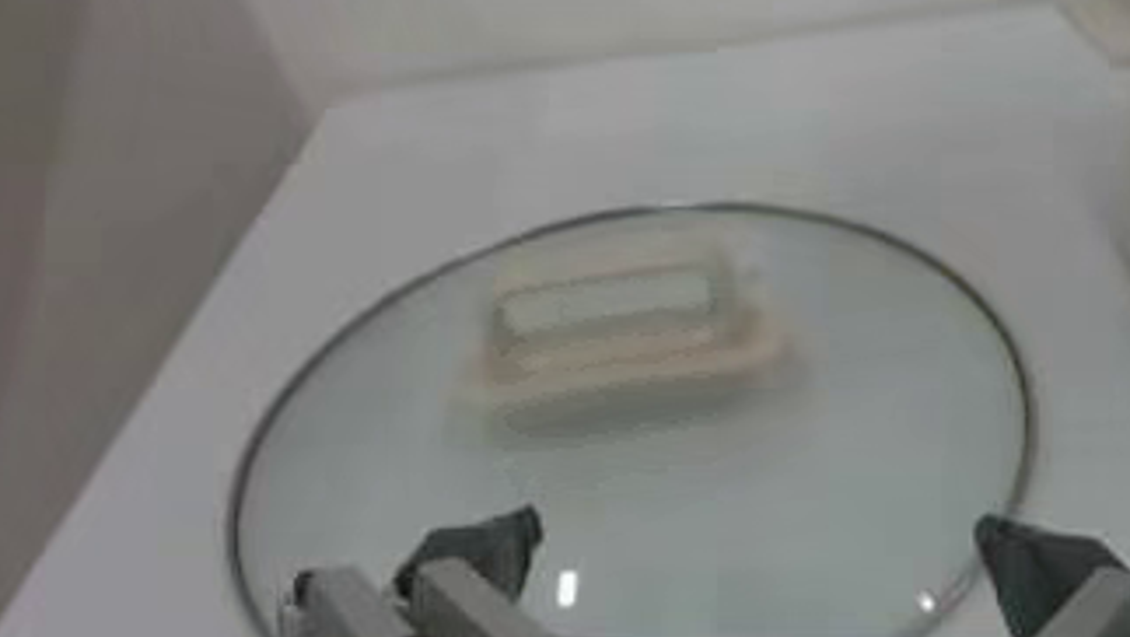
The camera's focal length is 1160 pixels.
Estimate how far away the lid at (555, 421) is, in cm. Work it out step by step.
Real size ≈ 28.0 cm
Opposite edges: (268, 417), (1031, 428)
Size in the image = √((1031 − 268)² + (428 − 417)²) = 763 px
Distance from the camera = focal length × real size ÷ size in the image = 1160 × 28.0 ÷ 763 = 42.6 cm
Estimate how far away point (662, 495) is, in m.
0.382
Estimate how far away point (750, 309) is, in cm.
40.8
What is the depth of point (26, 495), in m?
0.899
